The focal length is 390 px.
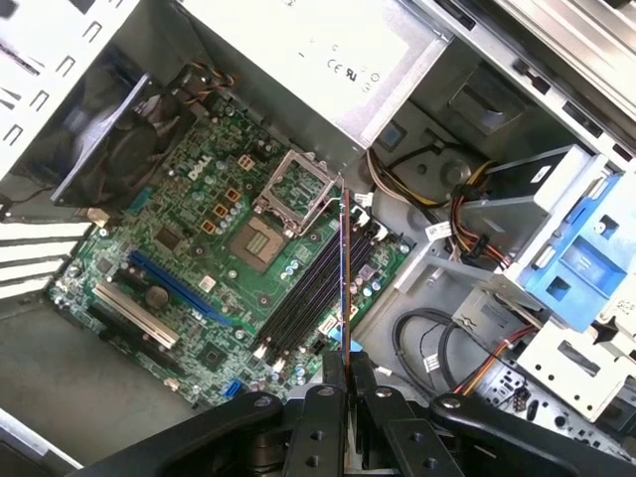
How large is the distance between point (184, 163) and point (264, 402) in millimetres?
297

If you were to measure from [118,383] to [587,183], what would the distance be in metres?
0.374

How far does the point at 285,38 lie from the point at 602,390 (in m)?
0.274

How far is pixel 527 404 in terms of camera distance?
1.112 ft

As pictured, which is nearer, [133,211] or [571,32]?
[571,32]

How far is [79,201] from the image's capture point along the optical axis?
0.788 ft

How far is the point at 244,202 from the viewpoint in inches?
14.12

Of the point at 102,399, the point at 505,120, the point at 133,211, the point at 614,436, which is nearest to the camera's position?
the point at 505,120

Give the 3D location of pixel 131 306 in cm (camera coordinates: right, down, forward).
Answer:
(-16.8, 5.7, 35.1)

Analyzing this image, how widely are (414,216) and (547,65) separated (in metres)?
0.184

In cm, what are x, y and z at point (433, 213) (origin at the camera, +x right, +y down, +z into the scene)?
(10.7, -2.7, 36.5)

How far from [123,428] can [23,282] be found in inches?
5.79

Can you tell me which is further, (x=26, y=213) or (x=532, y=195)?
(x=26, y=213)

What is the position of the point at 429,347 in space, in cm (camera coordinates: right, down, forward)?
(10.8, 10.2, 38.1)

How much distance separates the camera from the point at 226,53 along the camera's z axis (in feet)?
0.779

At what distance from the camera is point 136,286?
35.5 centimetres

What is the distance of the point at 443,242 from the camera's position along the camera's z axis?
14.54 inches

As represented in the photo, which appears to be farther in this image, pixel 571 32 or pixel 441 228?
pixel 441 228

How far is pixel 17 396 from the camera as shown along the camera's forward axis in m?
0.257

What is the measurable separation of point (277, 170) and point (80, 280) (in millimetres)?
209

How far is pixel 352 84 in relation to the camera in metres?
0.218

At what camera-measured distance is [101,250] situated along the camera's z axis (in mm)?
359

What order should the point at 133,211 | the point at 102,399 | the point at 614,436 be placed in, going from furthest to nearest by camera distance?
the point at 133,211 > the point at 102,399 > the point at 614,436
